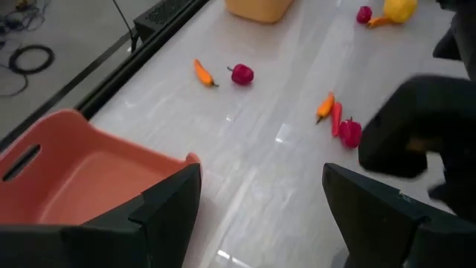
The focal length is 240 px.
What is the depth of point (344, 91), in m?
0.390
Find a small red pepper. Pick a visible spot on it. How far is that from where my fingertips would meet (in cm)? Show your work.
Where the fingertips would meet: at (262, 178), depth ≈ 11.0 cm
Small red pepper: at (242, 74), depth ≈ 38.3 cm
Forward = object depth − fingertip depth = 38.3 − 11.0 = 27.3 cm
Right of the fingertips ≈ -0.7 cm
Down from the fingertips ≈ -11.7 cm
Total distance = √(forward² + right² + down²) = √(27.3² + (-0.7)² + (-11.7)²) = 29.7 cm
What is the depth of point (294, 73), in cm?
41.4
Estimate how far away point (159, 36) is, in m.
0.444
